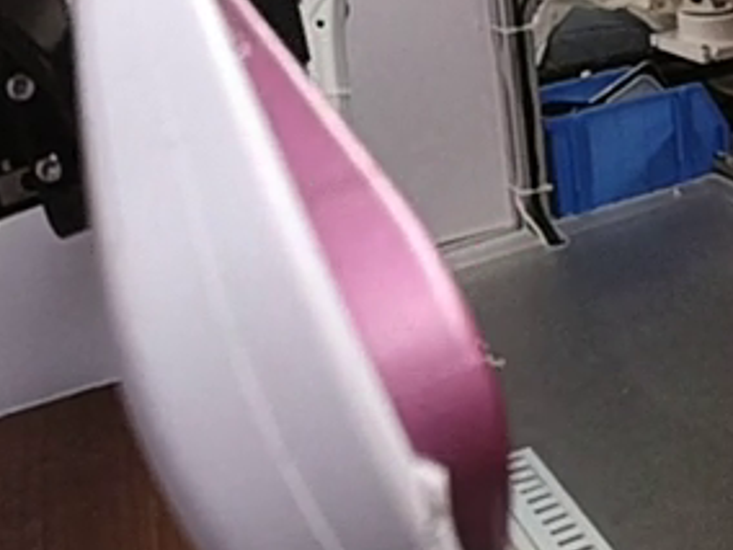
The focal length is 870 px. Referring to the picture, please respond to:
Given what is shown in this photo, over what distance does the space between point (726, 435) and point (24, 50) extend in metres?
0.536

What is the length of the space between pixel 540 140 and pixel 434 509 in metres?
0.843

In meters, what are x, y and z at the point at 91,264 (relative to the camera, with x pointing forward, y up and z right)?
(0.787, 0.010, -0.257)

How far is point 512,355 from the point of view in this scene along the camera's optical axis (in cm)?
70.6

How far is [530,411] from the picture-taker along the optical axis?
640 mm

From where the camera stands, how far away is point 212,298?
4.5 cm

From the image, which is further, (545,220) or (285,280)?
(545,220)

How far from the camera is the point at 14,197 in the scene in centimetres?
22.0

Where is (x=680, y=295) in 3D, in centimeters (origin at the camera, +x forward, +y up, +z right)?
(73.7, -1.8, 27.7)

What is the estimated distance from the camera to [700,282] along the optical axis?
0.750m

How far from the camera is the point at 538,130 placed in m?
0.852

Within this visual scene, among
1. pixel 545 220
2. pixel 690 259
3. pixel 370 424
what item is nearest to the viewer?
pixel 370 424

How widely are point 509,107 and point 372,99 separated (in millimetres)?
140

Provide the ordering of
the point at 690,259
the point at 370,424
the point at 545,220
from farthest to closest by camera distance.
1. the point at 545,220
2. the point at 690,259
3. the point at 370,424

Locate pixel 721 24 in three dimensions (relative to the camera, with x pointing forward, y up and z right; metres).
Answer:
(1.274, 0.400, 0.567)

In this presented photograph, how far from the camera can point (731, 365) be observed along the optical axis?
0.636 m

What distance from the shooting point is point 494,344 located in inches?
28.52

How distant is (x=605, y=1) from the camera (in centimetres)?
146.5

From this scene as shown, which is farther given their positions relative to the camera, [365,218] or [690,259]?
[690,259]

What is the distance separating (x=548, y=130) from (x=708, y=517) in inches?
18.26

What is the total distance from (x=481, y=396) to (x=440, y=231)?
2.781 ft

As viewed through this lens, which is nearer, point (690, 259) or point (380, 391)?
point (380, 391)

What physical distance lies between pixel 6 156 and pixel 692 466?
48.8 centimetres
